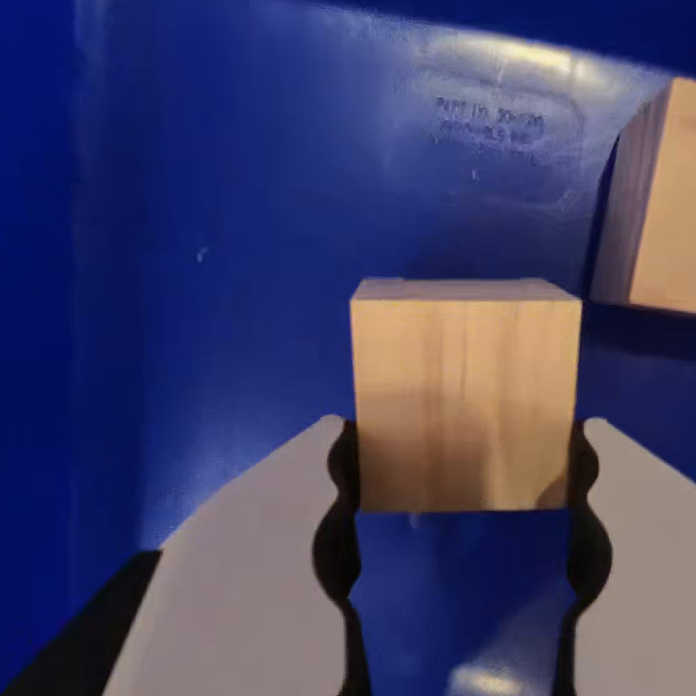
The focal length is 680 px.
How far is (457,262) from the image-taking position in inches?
6.63

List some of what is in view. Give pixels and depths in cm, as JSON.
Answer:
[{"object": "wooden cube", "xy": [465, 391], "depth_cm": 11.7}]

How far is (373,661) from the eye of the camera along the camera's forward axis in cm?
17.9

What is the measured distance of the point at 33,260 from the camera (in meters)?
0.17

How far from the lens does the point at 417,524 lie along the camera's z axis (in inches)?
6.86
